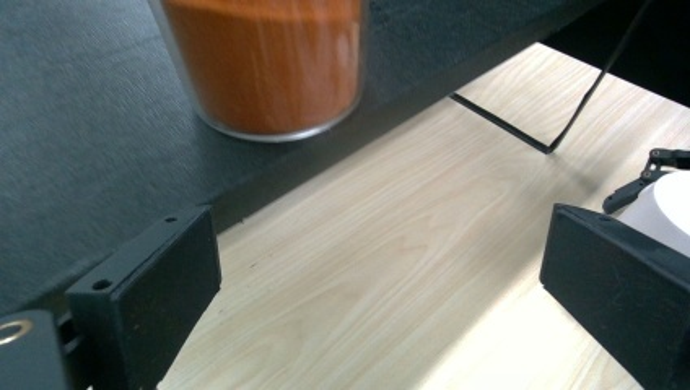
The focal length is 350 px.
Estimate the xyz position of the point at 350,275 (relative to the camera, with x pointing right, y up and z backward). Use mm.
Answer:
(5, -71, -313)

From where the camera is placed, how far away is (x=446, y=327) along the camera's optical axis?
284 millimetres

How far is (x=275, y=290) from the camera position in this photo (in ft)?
0.997

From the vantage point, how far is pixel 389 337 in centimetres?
28.0

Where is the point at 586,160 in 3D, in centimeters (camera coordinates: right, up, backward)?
(27.5, 4.0, -39.9)

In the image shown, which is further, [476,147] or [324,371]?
[476,147]

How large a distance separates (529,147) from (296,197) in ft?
0.911

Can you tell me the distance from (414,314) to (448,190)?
0.462ft

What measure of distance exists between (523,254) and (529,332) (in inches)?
2.85

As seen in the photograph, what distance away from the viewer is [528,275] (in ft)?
1.023

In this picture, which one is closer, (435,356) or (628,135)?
(435,356)

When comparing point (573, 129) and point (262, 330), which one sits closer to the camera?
point (262, 330)

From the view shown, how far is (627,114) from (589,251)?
49.5 centimetres

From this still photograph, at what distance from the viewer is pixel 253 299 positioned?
0.298m

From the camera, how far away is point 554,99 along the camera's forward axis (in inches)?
18.60

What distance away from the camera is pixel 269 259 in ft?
1.057

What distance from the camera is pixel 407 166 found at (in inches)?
15.58
